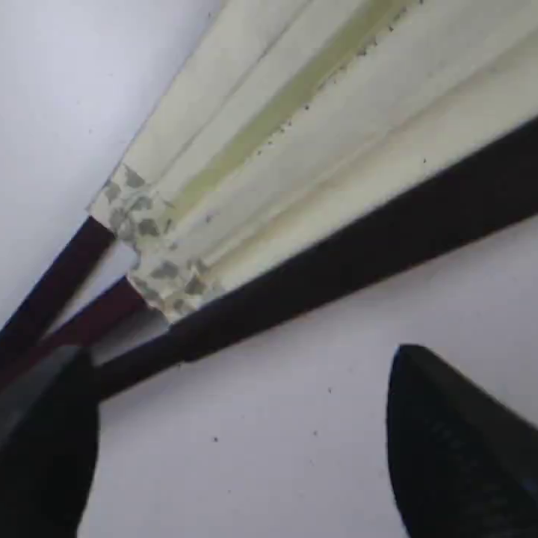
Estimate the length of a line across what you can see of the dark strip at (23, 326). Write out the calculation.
Actual size ≈ 1.3 cm
Opposite edges: (10, 317), (40, 339)
Size in the image = √((40 - 10)² + (339 - 317)²) = 37 px
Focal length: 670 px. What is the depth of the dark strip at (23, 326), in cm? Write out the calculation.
Depth = focal length × actual size / size in the image = 670 × 1.3 / 37 = 23.5 cm
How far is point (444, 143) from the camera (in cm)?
18.4
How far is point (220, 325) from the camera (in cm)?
19.5
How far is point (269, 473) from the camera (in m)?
0.22
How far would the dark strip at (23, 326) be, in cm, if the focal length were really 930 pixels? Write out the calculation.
Depth = focal length × actual size / size in the image = 930 × 1.3 / 37 = 32.7 cm
